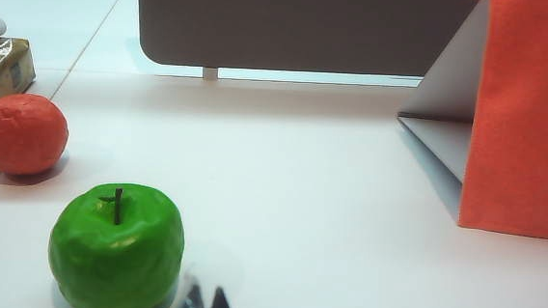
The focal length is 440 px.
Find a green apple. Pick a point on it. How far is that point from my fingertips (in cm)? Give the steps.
Where the fingertips would meet: at (204, 305), depth ≈ 9.5 cm
Green apple: at (115, 251), depth ≈ 24.0 cm
Ahead = object depth - fingertip depth = 24.0 - 9.5 = 14.5 cm
Right of the fingertips ≈ -6.3 cm
Down from the fingertips ≈ 2.9 cm
Total distance = √(ahead² + right² + down²) = √(14.5² + (-6.3)² + 2.9²) = 16.1 cm
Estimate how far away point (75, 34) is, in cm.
78.6
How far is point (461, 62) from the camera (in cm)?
46.3
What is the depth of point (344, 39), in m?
0.646
